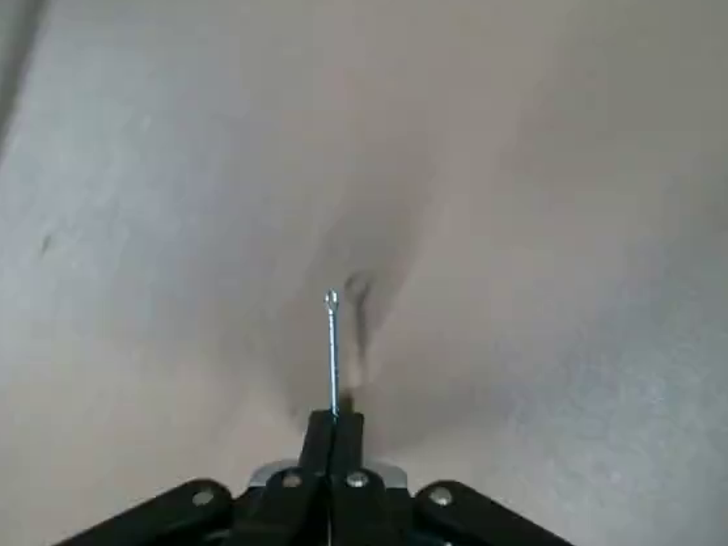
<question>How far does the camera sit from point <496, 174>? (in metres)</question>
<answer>Relative to the camera, point <496, 174> sits at a depth of 0.142 metres.</answer>
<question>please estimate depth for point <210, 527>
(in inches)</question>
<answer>From the viewpoint of this photo, point <210, 527> is 3.9 inches away.</answer>
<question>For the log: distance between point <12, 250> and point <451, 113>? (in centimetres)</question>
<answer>Measured in 3D, the distance from point <12, 250> to point <451, 113> is 14.1 centimetres.</answer>
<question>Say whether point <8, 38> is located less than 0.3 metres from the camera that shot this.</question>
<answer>Yes</answer>
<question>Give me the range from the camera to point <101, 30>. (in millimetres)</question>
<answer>Point <101, 30> sits 141 millimetres from the camera.</answer>
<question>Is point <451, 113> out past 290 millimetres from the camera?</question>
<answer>No</answer>
